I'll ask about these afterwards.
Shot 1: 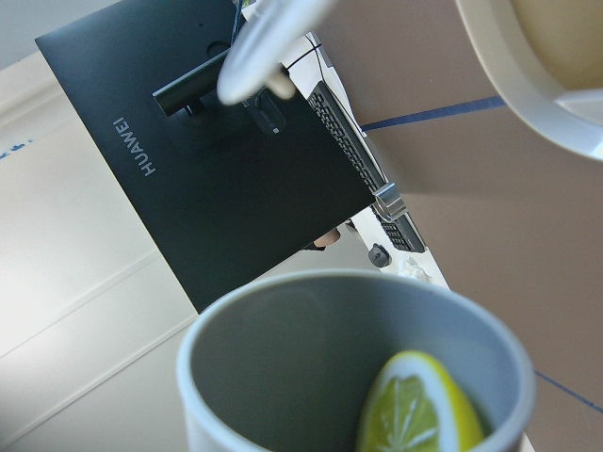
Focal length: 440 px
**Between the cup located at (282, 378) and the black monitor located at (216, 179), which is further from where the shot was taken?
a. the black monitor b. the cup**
a

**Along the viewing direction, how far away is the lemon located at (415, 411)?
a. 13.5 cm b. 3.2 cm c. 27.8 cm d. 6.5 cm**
a

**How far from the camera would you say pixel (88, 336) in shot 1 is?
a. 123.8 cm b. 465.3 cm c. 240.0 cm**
c

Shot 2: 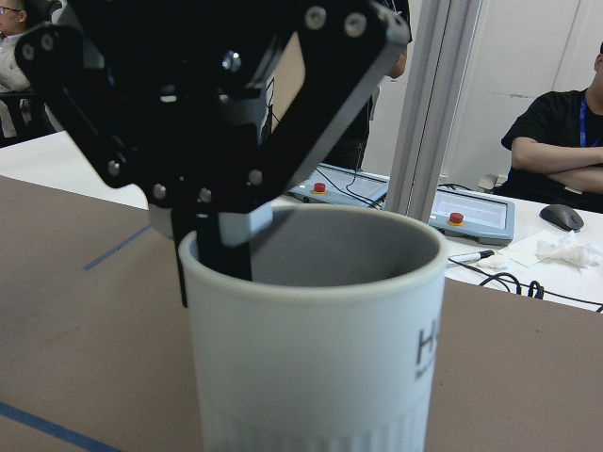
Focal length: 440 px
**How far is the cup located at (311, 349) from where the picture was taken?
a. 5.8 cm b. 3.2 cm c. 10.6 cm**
c

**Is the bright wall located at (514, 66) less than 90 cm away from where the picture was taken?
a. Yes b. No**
b

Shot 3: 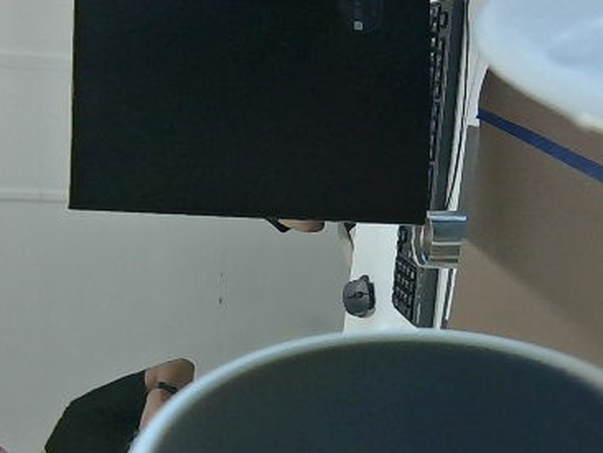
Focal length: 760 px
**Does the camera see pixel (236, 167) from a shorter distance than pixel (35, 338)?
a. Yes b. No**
a

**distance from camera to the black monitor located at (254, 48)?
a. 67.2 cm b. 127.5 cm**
a

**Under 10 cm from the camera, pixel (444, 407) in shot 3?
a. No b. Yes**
a

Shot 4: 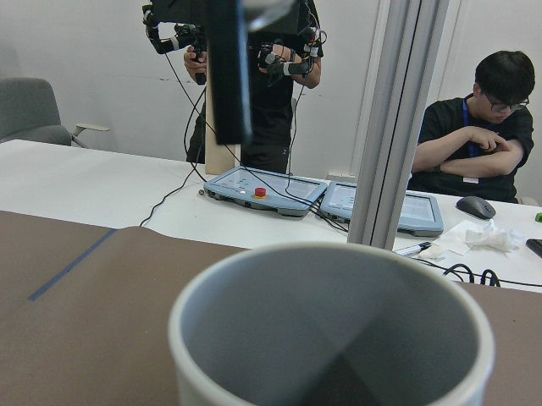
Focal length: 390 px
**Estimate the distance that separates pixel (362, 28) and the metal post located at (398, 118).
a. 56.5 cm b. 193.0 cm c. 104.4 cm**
b

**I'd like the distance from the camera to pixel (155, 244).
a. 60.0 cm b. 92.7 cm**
a

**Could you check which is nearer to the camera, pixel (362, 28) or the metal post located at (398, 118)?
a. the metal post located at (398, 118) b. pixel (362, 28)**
a

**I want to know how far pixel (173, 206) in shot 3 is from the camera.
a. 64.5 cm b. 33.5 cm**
a

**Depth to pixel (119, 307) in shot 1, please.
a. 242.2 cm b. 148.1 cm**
a

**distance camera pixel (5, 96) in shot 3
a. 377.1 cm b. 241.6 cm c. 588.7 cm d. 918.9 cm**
b

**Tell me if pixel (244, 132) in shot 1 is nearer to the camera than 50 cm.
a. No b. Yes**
a

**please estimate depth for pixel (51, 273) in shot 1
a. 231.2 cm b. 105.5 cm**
a

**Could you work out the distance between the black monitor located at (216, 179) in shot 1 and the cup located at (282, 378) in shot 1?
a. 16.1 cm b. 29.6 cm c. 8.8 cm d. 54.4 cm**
d

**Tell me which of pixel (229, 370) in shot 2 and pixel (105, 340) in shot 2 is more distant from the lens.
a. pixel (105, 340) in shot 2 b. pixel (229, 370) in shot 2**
a

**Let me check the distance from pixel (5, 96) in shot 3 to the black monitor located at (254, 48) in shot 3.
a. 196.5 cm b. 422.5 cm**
a

